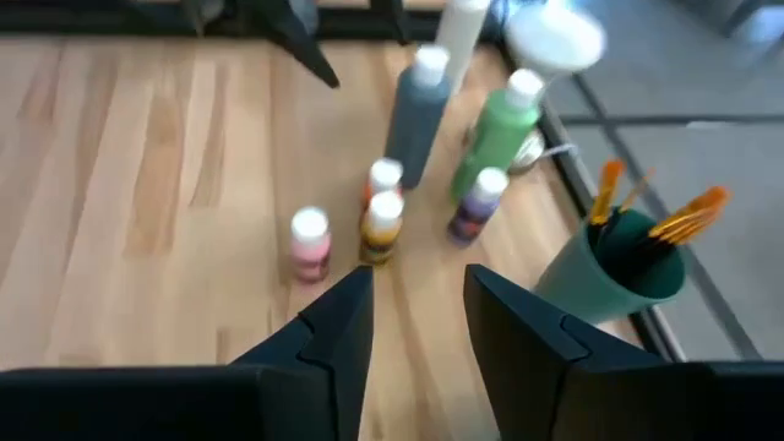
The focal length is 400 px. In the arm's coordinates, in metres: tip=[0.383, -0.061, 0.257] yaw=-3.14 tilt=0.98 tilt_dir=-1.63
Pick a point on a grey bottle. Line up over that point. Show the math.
Grey bottle: pixel (423, 83)
Where the gripper would land: (371, 427)
Gap right in the picture: about 0.028 m
Gap up in the picture: about 0.249 m
Picture right, in the arm's axes = (cos(yaw), sin(yaw)) = (cos(-3.14), sin(-3.14)) = (-1.000, -0.002)
Picture up, in the arm's axes = (-sin(yaw), cos(yaw)) = (0.002, -1.000)
Move = gap right * picture right + gap up * picture up = 0.028 * (-1.000, -0.002) + 0.249 * (0.002, -1.000) = (-0.028, -0.249) m
New position = tip + move = (0.383, -0.061) + (-0.028, -0.249) = (0.355, -0.310) m
Length of the move = sqrt((-0.028)^2 + (-0.249)^2) = 0.251 m
Lined up before moving (within 0.02 m)? 0.251 >= 0.02, so no
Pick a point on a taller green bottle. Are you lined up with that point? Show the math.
Taller green bottle: pixel (510, 110)
Where the gripper would land: (371, 427)
Gap right in the picture: about 0.106 m
Gap up in the picture: about 0.233 m
Picture right, in the arm's axes = (cos(yaw), sin(yaw)) = (cos(-3.14), sin(-3.14)) = (-1.000, -0.002)
Picture up, in the arm's axes = (-sin(yaw), cos(yaw)) = (0.002, -1.000)
Move = gap right * picture right + gap up * picture up = 0.106 * (-1.000, -0.002) + 0.233 * (0.002, -1.000) = (-0.106, -0.233) m
New position = tip + move = (0.383, -0.061) + (-0.106, -0.233) = (0.277, -0.294) m
Length of the move = sqrt((-0.106)^2 + (-0.233)^2) = 0.256 m
Lined up (within 0.02 m)? 0.256 >= 0.02, so no
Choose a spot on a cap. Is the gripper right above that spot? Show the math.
Cap: pixel (431, 59)
Where the gripper would land: (371, 427)
Gap right in the picture: about 0.032 m
Gap up in the picture: about 0.256 m
Picture right, in the arm's axes = (cos(yaw), sin(yaw)) = (cos(-3.14), sin(-3.14)) = (-1.000, -0.002)
Picture up, in the arm's axes = (-sin(yaw), cos(yaw)) = (0.002, -1.000)
Move = gap right * picture right + gap up * picture up = 0.032 * (-1.000, -0.002) + 0.256 * (0.002, -1.000) = (-0.031, -0.256) m
New position = tip + move = (0.383, -0.061) + (-0.031, -0.256) = (0.352, -0.317) m
Length of the move = sqrt((-0.031)^2 + (-0.256)^2) = 0.258 m
Lined up (within 0.02 m)? 0.258 >= 0.02, so no
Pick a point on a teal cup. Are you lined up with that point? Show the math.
Teal cup: pixel (576, 286)
Where the gripper would land: (371, 427)
Gap right in the picture: about 0.158 m
Gap up in the picture: about 0.094 m
Picture right, in the arm's axes = (cos(yaw), sin(yaw)) = (cos(-3.14), sin(-3.14)) = (-1.000, -0.002)
Picture up, in the arm's axes = (-sin(yaw), cos(yaw)) = (0.002, -1.000)
Move = gap right * picture right + gap up * picture up = 0.158 * (-1.000, -0.002) + 0.094 * (0.002, -1.000) = (-0.158, -0.094) m
New position = tip + move = (0.383, -0.061) + (-0.158, -0.094) = (0.225, -0.155) m
Length of the move = sqrt((-0.158)^2 + (-0.094)^2) = 0.184 m
Lined up (within 0.02 m)? 0.184 >= 0.02, so no
